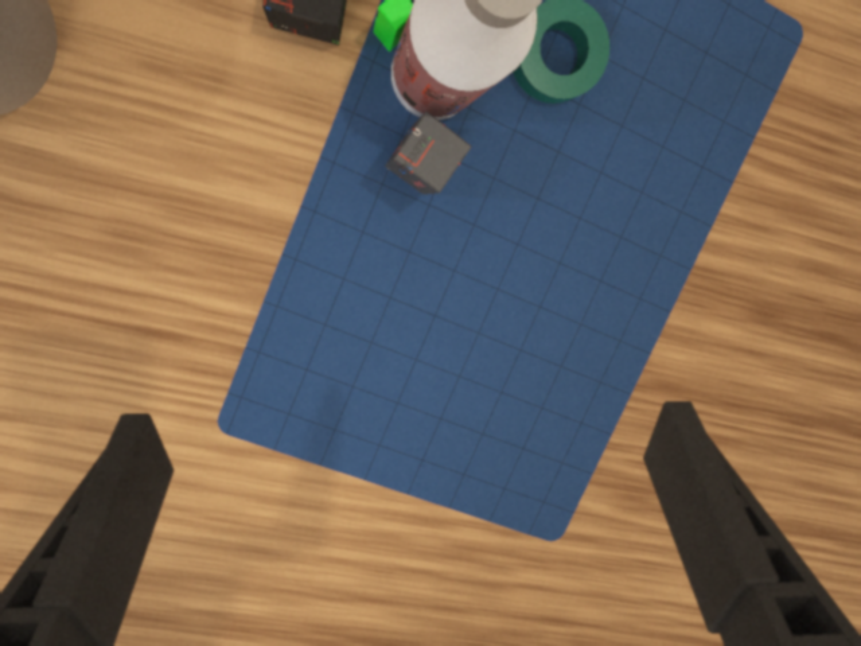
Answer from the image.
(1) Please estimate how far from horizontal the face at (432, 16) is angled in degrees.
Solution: About 68°
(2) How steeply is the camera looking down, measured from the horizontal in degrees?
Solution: About 76°
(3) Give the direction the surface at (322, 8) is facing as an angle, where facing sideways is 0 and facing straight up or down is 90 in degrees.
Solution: About 90°
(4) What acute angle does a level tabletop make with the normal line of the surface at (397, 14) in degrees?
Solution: About 89°
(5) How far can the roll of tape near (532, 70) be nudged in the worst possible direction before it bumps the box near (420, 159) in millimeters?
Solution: About 64 mm
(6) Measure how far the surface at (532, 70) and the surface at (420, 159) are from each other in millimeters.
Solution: About 109 mm
